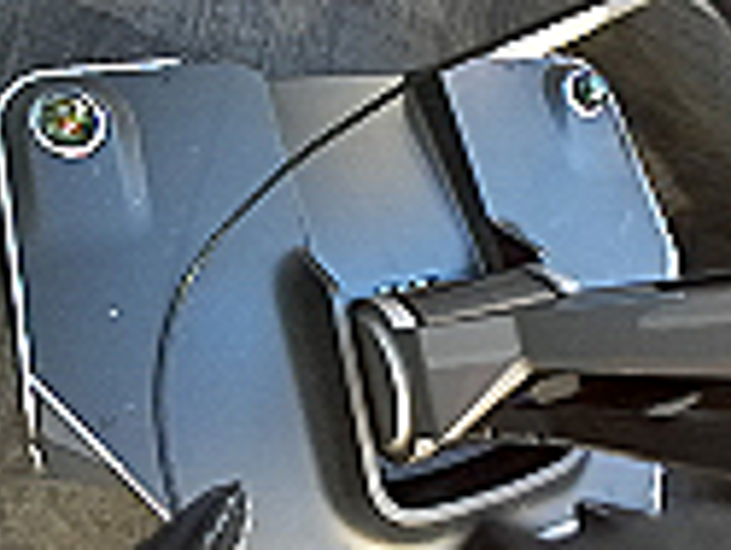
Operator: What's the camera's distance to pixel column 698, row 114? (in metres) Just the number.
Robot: 1.33
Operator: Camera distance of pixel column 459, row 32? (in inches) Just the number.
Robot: 38
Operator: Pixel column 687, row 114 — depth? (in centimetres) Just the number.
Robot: 131
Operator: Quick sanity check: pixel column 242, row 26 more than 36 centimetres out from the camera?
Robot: Yes
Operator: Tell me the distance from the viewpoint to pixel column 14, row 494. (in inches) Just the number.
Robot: 22
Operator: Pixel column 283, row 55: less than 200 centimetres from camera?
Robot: Yes
